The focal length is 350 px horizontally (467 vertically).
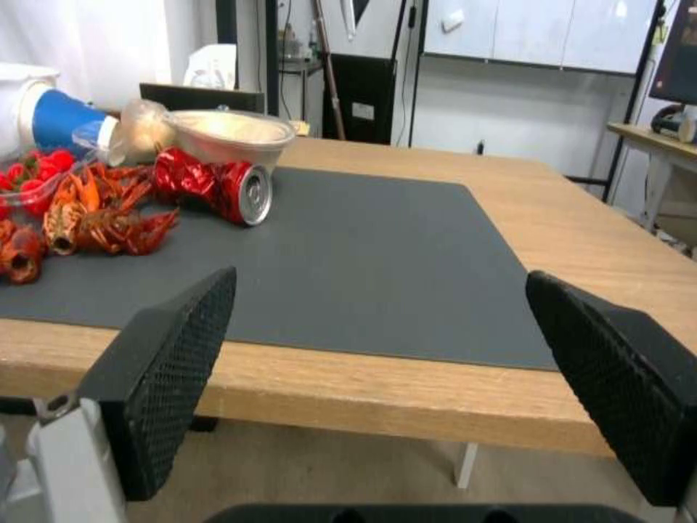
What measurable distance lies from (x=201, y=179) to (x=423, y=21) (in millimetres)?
2305

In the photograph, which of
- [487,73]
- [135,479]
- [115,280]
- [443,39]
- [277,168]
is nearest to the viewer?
[135,479]

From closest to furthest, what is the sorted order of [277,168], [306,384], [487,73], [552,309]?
[552,309] < [306,384] < [277,168] < [487,73]

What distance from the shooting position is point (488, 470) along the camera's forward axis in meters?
1.098

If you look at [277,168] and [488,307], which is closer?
[488,307]

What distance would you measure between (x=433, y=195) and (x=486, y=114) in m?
2.612

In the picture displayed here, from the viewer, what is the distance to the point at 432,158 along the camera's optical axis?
2.426 feet

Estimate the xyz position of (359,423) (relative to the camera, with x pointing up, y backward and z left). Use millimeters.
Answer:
(-75, -219, -5)

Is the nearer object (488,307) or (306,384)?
(306,384)

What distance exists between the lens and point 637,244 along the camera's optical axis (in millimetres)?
433

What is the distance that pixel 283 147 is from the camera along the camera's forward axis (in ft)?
1.454

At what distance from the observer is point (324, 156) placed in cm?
69.4

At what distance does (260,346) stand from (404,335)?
4.19 inches

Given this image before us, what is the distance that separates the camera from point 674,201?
1.165 m

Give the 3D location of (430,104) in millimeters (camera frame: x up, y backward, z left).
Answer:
(947, -2813, -641)

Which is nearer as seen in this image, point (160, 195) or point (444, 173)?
point (160, 195)

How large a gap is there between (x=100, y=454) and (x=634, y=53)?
10.326 feet

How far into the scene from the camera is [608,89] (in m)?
2.725

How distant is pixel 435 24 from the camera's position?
2.312 m

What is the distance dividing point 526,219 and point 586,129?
297.7cm

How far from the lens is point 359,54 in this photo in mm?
2632

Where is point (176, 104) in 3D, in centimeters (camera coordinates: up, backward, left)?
(23.7, -69.9, 34.7)

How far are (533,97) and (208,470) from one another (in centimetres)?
292.4
